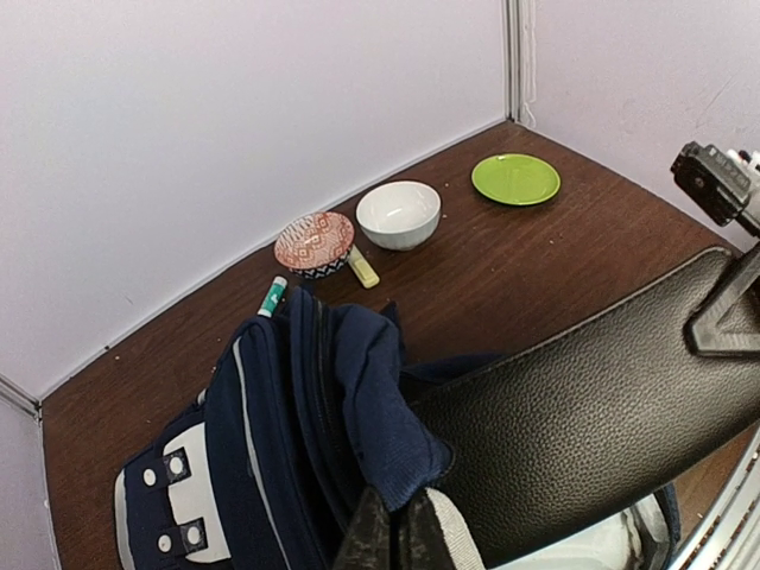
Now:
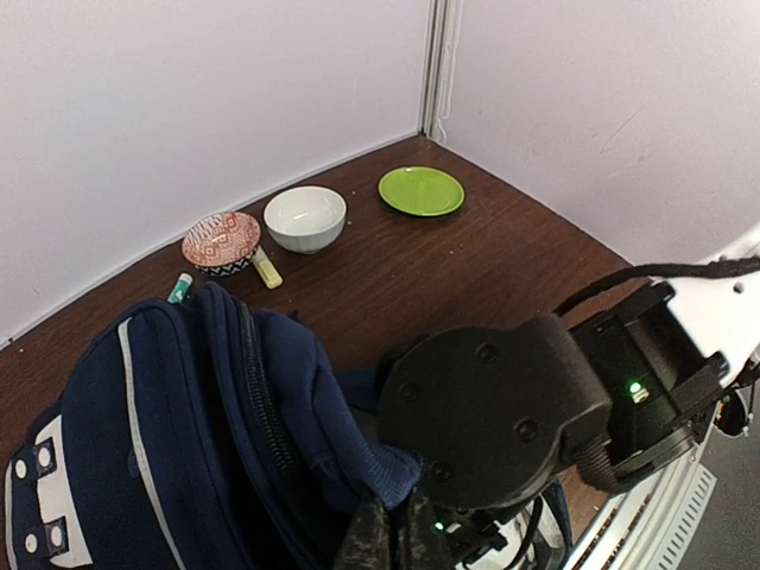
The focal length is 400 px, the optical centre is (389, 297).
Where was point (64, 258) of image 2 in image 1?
[156, 267]
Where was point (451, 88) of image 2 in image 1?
[535, 70]
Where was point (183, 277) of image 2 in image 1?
[277, 280]
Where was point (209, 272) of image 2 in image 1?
[303, 274]
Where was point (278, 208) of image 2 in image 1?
[370, 205]
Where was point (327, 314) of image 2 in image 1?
[426, 312]
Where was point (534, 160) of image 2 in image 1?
[628, 140]
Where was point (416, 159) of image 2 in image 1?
[507, 146]
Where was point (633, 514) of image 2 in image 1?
[737, 523]
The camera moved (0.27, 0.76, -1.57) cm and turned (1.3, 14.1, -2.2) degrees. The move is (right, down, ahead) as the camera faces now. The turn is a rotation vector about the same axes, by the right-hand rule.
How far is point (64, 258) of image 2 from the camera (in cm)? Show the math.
In image 1: (156, 267)
Lens distortion: too large to triangulate
Depth by eye ~ 48.6 cm
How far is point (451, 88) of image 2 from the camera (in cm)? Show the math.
In image 1: (535, 70)
Lens distortion: too large to triangulate
Depth by eye ~ 81.5 cm
